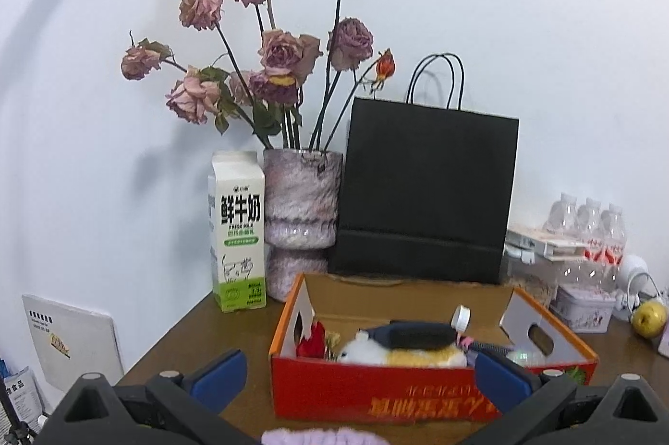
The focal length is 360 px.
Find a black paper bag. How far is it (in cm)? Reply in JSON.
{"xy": [425, 194], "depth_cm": 51.1}
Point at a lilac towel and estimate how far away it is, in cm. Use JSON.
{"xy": [345, 439], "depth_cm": 23.3}
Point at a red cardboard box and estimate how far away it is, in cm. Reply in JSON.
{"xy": [310, 389], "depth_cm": 29.1}
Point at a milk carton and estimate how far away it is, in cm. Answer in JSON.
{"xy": [236, 183], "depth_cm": 46.2}
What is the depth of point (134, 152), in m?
0.608
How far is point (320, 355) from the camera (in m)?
0.343
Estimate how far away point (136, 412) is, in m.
0.080
